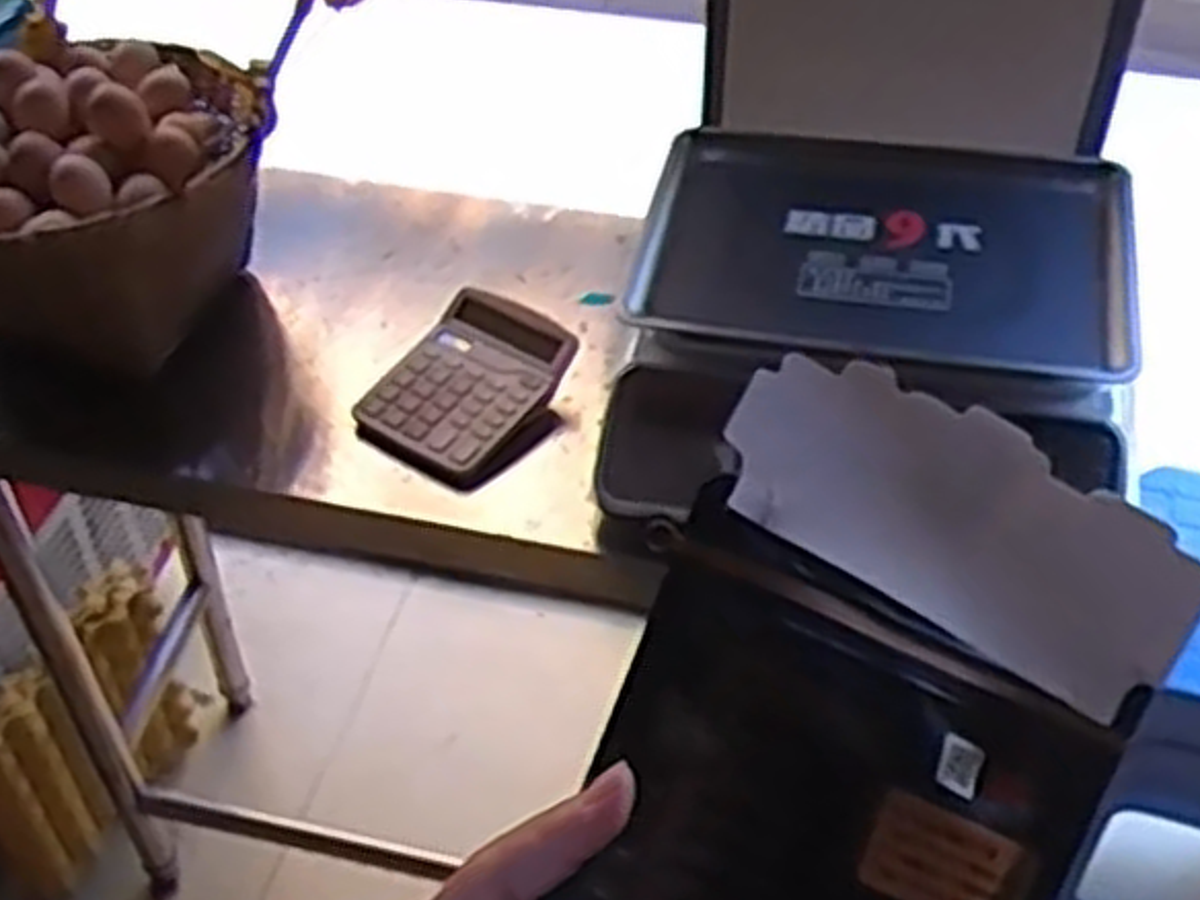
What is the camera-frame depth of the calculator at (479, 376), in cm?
106.3
